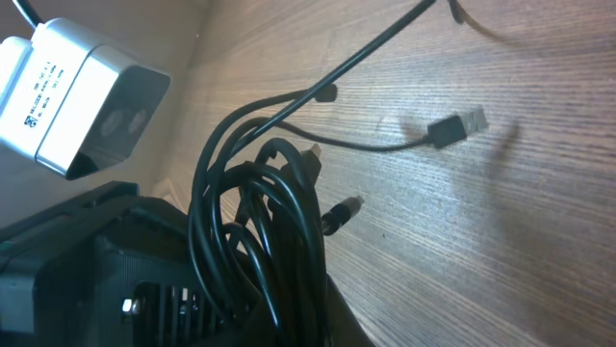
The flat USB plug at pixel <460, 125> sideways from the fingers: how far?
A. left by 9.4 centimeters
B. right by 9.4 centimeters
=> B.
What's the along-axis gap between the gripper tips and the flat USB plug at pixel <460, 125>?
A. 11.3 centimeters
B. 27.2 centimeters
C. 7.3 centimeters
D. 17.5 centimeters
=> A.
